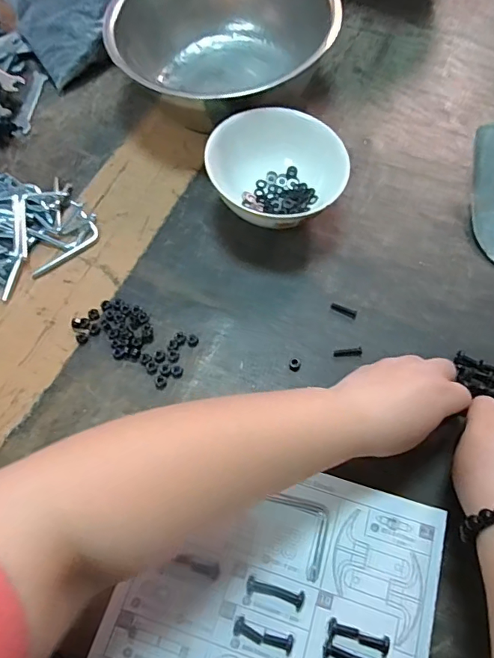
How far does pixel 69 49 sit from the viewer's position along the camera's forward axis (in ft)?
1.952

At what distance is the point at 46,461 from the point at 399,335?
0.321 m

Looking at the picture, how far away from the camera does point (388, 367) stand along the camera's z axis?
332 mm

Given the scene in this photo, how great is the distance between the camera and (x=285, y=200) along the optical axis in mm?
489

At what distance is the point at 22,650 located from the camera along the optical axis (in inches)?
6.84

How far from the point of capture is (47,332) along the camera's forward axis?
1.442 feet

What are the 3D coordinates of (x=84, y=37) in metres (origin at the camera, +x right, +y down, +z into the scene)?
(-0.196, -0.352, 0.593)

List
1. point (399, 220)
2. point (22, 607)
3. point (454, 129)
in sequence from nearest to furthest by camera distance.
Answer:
point (22, 607) → point (399, 220) → point (454, 129)

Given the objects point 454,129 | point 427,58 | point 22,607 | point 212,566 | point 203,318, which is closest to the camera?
point 22,607

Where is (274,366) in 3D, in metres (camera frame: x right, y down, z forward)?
(0.024, 0.033, 0.414)

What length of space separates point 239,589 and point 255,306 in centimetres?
23.9

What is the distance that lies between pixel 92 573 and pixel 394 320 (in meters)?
0.332

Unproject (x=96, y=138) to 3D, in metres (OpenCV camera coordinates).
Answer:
(-0.175, -0.222, 0.567)

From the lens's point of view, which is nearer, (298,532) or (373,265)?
(298,532)

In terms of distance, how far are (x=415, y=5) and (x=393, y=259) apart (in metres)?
0.448

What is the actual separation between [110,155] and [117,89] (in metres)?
0.111

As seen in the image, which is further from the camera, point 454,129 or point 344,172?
point 454,129

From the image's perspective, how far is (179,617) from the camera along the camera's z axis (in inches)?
11.91

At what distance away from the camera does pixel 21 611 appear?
17.4 centimetres

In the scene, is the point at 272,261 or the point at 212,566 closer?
the point at 212,566

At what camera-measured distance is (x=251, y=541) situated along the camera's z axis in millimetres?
322

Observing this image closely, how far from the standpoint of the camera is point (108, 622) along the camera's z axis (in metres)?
0.301

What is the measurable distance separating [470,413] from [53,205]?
44.8 cm
